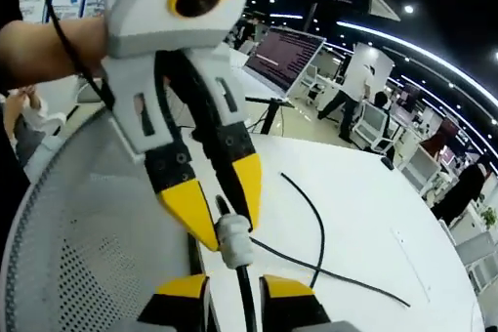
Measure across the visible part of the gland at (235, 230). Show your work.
Real span ~ 1.9 cm
Opposite edges: (216, 234), (249, 228)
Apparent span = sqrt((249 - 216)**2 + (234 - 228)**2) = 34 px
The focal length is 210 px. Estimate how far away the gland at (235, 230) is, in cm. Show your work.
Distance = focal length * real span / apparent span = 210 * 1.9 / 34 = 11.7 cm
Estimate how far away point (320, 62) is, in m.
4.72
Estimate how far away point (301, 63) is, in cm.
53.6
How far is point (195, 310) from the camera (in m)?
0.07
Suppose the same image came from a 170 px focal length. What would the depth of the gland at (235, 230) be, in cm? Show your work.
Distance = focal length * real span / apparent span = 170 * 1.9 / 34 = 9.5 cm
